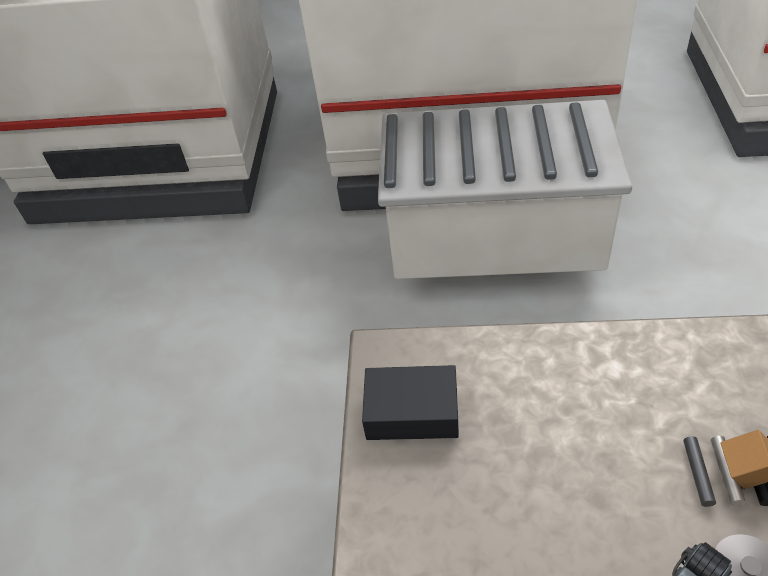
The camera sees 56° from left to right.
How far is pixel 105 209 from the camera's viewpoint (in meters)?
3.991

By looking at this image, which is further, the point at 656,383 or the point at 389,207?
the point at 389,207

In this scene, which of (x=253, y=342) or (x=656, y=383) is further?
(x=253, y=342)

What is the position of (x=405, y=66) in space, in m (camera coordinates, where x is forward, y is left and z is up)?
(3.338, -0.099, 1.022)

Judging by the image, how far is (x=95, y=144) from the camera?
3748mm

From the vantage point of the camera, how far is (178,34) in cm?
327.5

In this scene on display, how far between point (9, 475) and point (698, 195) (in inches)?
138.19

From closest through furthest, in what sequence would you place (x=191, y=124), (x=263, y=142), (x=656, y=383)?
(x=656, y=383) < (x=191, y=124) < (x=263, y=142)

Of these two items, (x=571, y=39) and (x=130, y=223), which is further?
(x=130, y=223)

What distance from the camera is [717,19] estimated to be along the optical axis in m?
4.038

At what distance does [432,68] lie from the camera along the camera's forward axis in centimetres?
334.2

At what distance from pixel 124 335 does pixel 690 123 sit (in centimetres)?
330.1

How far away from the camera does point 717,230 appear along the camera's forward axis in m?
3.571

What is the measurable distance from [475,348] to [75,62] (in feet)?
7.998

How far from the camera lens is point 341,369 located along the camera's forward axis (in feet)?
10.559

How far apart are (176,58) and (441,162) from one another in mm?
1369

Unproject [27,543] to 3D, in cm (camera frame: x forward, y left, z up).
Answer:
(280.1, 138.1, -99.0)

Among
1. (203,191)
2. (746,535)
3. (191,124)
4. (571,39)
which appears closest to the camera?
(746,535)

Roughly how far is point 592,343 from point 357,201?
1.955m

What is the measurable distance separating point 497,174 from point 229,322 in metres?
1.457

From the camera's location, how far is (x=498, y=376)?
2.132 m

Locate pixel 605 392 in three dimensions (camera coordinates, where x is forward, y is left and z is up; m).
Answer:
(2.061, -0.631, -0.298)

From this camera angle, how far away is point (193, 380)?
325.5 cm
